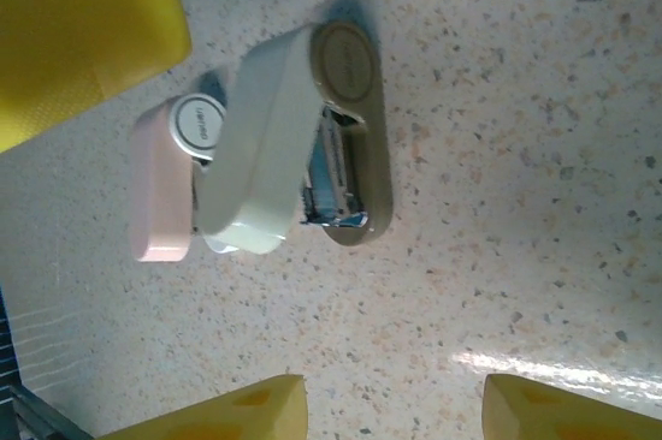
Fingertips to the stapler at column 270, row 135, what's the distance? ~67 mm
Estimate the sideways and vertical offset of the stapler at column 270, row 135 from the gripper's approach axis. left: 30 mm, up: 41 mm
